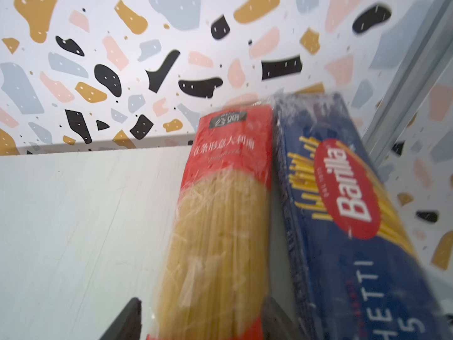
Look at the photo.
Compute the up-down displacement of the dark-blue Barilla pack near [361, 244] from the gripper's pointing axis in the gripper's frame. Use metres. 0.010 meters up
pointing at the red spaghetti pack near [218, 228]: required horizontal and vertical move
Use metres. 0.013 meters right, then 0.000 meters up
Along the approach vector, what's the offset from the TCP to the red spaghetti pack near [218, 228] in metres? ~0.054 meters
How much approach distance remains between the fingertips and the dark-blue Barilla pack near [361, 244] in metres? ~0.027 meters
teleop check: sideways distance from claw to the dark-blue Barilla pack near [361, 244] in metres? 0.089 meters right
